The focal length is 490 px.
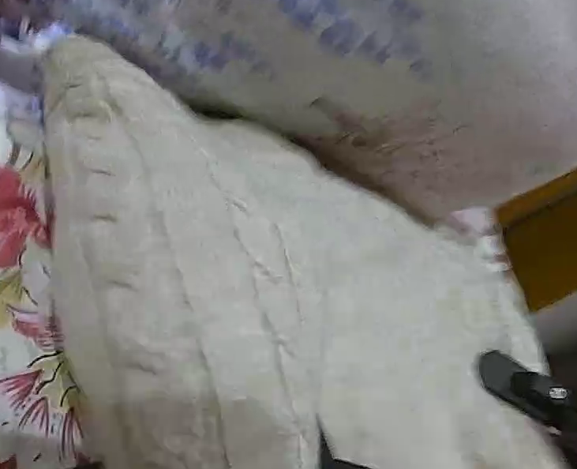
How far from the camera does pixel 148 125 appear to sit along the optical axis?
0.12 meters

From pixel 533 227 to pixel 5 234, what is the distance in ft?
5.70

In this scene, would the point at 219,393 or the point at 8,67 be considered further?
the point at 8,67

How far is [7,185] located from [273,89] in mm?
112

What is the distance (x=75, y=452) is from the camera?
0.301 ft

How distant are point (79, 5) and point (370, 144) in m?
0.15

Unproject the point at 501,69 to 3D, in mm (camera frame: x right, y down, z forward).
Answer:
(99, -78, 200)

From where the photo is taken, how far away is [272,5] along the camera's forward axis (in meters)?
0.16

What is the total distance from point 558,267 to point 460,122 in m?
1.52

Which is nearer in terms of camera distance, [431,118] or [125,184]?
[125,184]

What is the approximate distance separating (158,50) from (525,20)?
0.497 ft

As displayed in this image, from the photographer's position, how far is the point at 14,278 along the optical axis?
0.336ft

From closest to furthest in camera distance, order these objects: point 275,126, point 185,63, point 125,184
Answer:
1. point 125,184
2. point 185,63
3. point 275,126

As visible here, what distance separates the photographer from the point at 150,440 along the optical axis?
0.261 feet

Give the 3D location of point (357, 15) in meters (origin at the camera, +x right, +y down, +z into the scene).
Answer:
(0.027, -0.082, 0.167)

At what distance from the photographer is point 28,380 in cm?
9.2

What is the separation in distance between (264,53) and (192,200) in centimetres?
8.8

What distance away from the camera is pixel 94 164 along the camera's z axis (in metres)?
0.11

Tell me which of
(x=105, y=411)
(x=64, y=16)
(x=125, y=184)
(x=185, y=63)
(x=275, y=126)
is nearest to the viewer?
(x=105, y=411)

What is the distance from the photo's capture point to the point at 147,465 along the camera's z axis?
77 mm

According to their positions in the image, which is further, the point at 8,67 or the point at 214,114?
the point at 214,114

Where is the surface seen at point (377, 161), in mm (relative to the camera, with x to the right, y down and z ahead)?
(47, -39, 249)

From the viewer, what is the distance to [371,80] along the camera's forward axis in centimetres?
19.7
